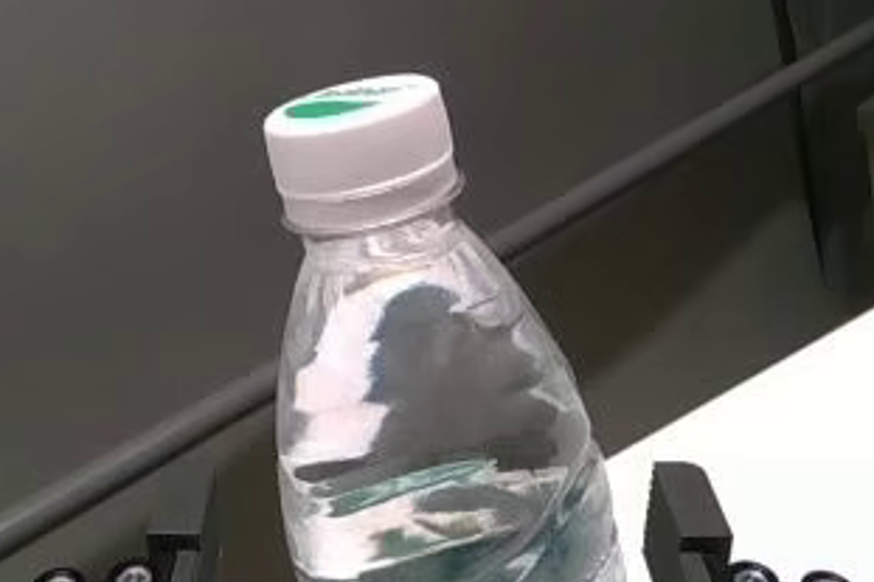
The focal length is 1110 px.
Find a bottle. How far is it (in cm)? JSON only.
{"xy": [439, 454], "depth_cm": 17.8}
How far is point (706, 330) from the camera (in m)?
1.240
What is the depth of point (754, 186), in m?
1.250
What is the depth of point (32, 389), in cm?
77.6
